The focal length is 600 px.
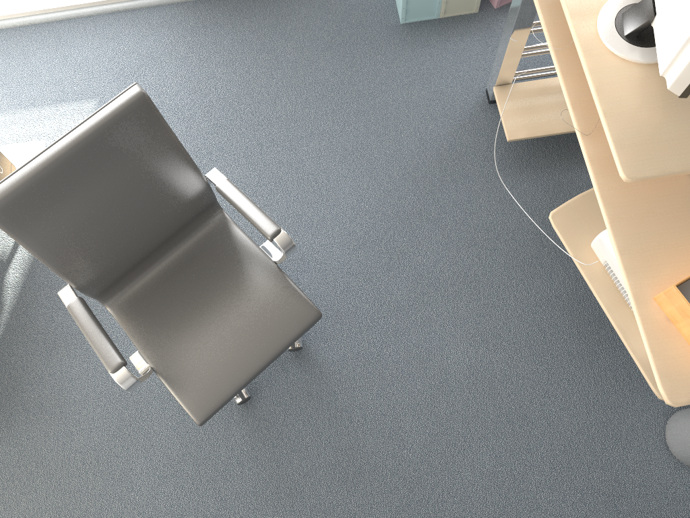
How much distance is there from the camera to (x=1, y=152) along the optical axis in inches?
92.3

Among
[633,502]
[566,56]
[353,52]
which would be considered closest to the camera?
[566,56]

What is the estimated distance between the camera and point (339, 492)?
2.14m

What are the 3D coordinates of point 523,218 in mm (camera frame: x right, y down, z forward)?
(733, -165, 2458)

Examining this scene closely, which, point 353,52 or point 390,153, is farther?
point 353,52

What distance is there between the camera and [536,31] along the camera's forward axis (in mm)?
2270

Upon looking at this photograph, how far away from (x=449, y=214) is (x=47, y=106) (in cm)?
189

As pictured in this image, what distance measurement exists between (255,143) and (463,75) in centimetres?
98

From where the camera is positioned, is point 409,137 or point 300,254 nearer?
point 300,254

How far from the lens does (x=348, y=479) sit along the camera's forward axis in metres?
2.15

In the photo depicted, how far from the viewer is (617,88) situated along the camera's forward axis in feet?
5.31

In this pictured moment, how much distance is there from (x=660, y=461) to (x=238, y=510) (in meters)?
1.51

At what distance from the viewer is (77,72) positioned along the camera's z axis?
9.19 ft

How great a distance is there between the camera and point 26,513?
2.16 m

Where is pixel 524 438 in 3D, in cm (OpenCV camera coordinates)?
(65, 65, 217)

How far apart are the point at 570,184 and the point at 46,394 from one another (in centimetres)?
226

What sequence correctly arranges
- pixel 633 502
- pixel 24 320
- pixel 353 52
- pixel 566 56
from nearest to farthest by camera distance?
pixel 566 56 → pixel 633 502 → pixel 24 320 → pixel 353 52

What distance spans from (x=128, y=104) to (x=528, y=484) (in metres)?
1.79

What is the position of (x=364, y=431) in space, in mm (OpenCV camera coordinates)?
(71, 635, 2202)

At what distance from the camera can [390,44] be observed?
2.78 metres

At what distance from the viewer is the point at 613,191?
1.69 metres

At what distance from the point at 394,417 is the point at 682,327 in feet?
3.46
